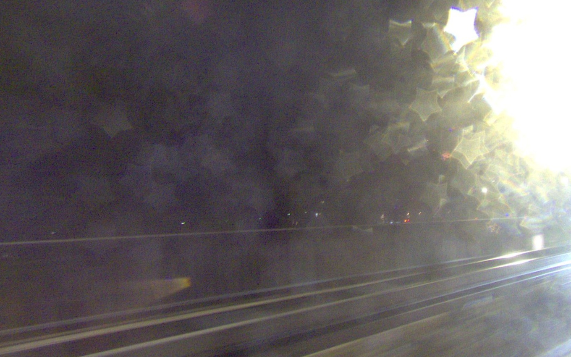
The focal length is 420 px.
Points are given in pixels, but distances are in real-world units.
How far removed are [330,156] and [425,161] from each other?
4.73m

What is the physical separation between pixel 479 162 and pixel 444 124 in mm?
1477

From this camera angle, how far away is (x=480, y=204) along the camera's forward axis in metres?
12.3

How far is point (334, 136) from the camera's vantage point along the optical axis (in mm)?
15085

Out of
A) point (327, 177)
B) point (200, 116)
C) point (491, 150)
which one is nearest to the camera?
point (491, 150)

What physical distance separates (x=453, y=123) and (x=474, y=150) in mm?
869

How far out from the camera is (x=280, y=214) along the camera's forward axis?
57.4 ft

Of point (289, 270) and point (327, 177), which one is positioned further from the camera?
point (327, 177)

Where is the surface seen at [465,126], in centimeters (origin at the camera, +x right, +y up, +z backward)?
(427, 119, -965)

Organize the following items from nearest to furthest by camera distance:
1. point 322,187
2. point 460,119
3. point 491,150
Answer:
point 491,150 → point 460,119 → point 322,187

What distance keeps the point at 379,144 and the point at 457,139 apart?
4593mm

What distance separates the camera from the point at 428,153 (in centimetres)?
1078

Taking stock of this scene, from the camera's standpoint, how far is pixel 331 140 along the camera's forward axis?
15.3 meters

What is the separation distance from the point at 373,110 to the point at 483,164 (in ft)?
17.9

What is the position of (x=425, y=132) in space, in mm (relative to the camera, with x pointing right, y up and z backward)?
(3972, 1261, -11656)

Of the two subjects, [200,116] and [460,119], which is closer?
[460,119]

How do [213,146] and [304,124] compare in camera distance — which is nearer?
[304,124]

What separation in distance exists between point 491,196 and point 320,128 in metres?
5.98

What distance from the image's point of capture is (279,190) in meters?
14.9

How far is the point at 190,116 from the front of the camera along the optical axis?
238ft

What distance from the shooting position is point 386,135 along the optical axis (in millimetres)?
14642

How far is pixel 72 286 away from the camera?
22589mm

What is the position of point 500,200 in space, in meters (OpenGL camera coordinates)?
(6.24, -0.60, -11.67)
